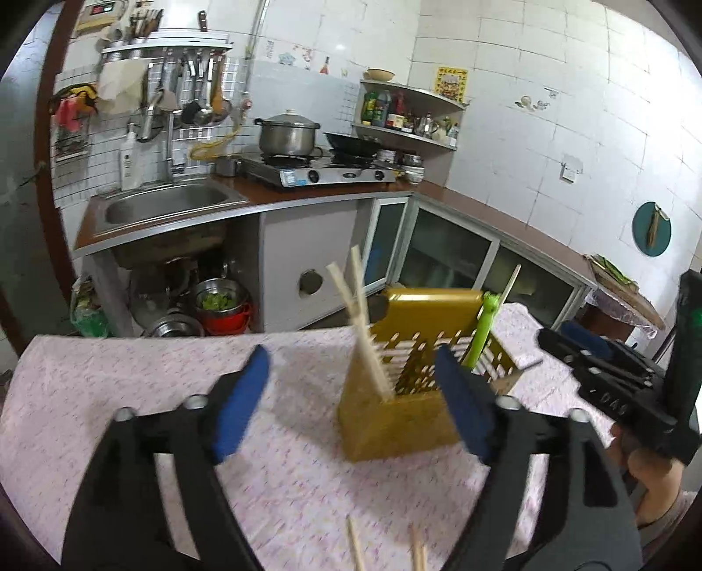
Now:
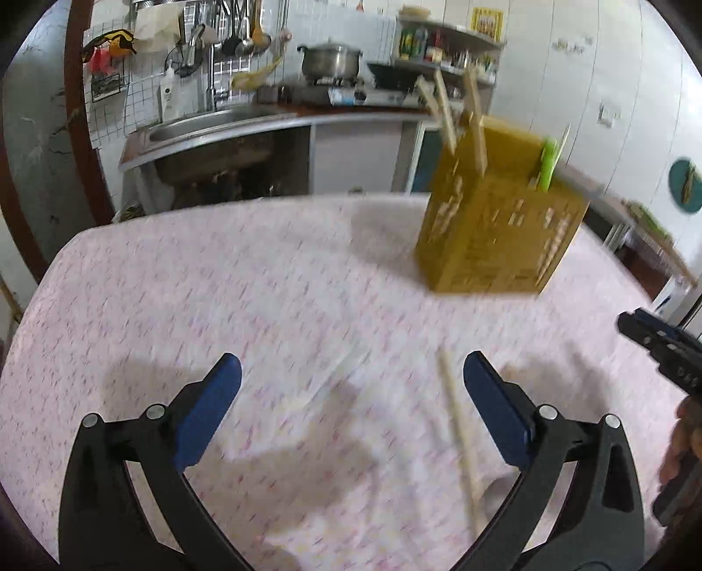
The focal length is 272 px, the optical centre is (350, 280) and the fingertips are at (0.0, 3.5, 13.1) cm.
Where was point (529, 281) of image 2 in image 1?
[452, 438]
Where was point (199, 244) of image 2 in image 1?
[138, 392]
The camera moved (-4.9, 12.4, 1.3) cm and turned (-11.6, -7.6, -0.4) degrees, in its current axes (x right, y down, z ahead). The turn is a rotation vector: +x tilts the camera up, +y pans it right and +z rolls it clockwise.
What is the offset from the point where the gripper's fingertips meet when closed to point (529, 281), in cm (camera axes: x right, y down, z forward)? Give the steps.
Match in image 1: (452, 438)
Lens distortion: too large to triangulate
Depth by eye ≈ 25.3 cm
Right of the camera ≈ 19.8 cm
Down from the camera ≈ 0.2 cm
Offset = (right, down, depth) - fingertips = (19.8, 0.2, 25.3) - (0.0, 3.5, 13.1) = (19.8, -3.3, 12.2) cm
Would the fingertips close on that exact spot? no
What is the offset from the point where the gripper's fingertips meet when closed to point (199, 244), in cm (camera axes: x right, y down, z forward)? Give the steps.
Match in image 1: (138, 392)
Lens distortion: too large to triangulate
Depth by eye ≈ 27.3 cm
Right of the camera ≈ -17.1 cm
Down from the camera ≈ -4.0 cm
Offset = (right, down, depth) - fingertips = (-17.1, -4.0, 27.3) - (0.0, 3.5, 13.1) = (-17.1, -7.5, 14.2) cm
Would the fingertips close on that exact spot? no
